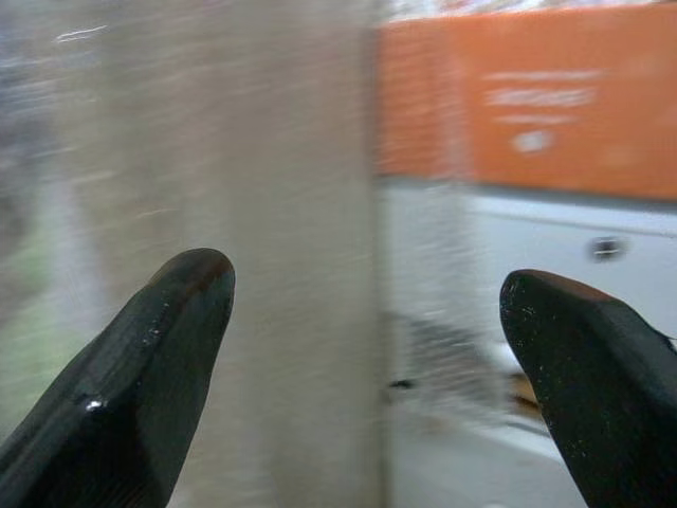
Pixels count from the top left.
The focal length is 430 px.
> Say whether pixel <628, 343> sits closer to the lens than pixel <34, 97> does. Reply YES or NO.
YES
> Pixel <598, 467> is how far from the camera in inches? Round it.
3in
> How far is pixel <583, 323> from where the picture was taken in inches? Round it.
3in
> What's the camera's distance to pixel <554, 352> in inches? Round it.
3in
